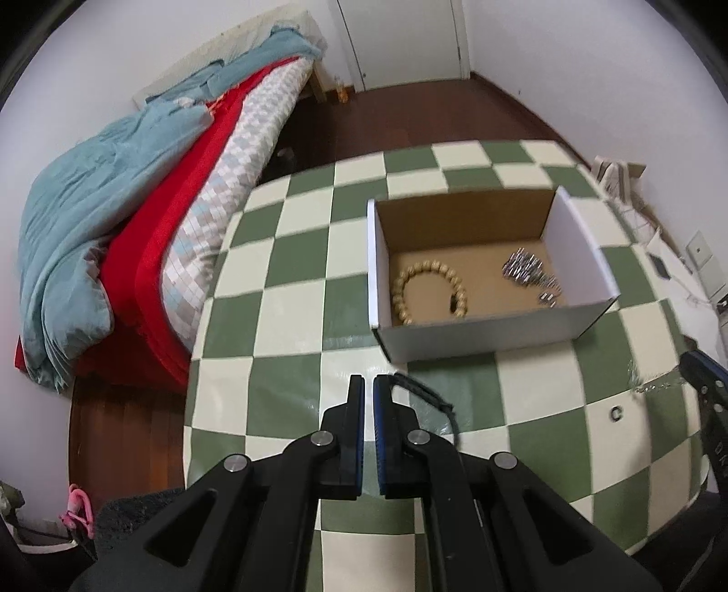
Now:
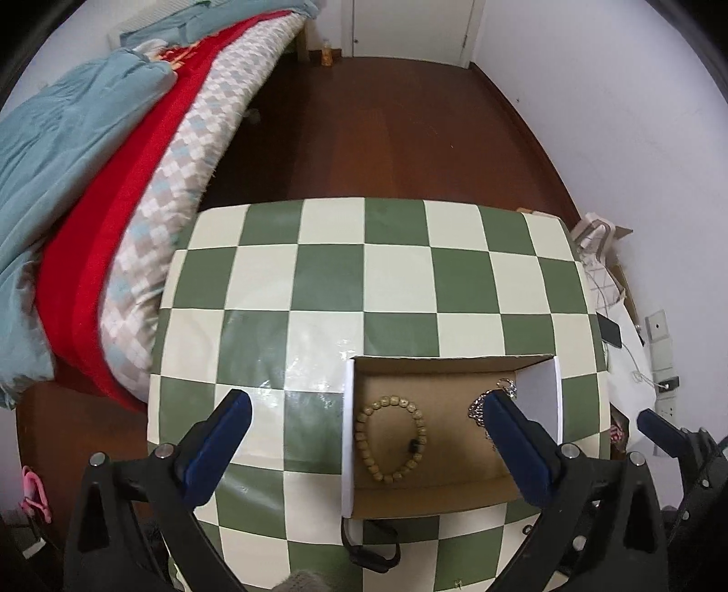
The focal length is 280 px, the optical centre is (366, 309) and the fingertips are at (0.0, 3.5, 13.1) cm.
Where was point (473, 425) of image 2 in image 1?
[510, 283]
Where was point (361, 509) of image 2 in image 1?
[394, 335]
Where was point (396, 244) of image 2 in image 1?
[413, 170]
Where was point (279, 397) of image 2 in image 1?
[320, 284]
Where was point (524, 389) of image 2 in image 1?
[553, 248]
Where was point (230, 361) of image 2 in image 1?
[278, 270]
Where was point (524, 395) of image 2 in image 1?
[555, 255]
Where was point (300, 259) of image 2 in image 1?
[336, 195]
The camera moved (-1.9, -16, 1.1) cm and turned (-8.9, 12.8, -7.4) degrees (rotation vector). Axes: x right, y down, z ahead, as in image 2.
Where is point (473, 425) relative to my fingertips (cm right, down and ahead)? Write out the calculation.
In image 1: (510, 283)
Lens distortion: too large to triangulate
Depth by eye ≈ 24.5 cm
Right of the camera ≈ 10.6 cm
Down from the camera ≈ 11.4 cm
From the fingertips = (right, down, depth) - fingertips = (10.6, 11.4, 24.5) - (0.0, 3.5, 13.1) = (10.6, 7.9, 11.4) cm
Is that point where the fingertips would close? no
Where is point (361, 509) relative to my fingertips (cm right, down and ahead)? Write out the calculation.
In image 1: (394, 335)
Lens distortion: too large to triangulate
Depth by eye ≈ 17.1 cm
Right of the camera ≈ -0.4 cm
Down from the camera ≈ 15.0 cm
From the fingertips = (right, down, depth) - fingertips = (-0.4, 15.0, 17.1) - (0.0, 3.5, 13.1) = (-0.4, 11.5, 4.0) cm
Is that point where the fingertips would close? no
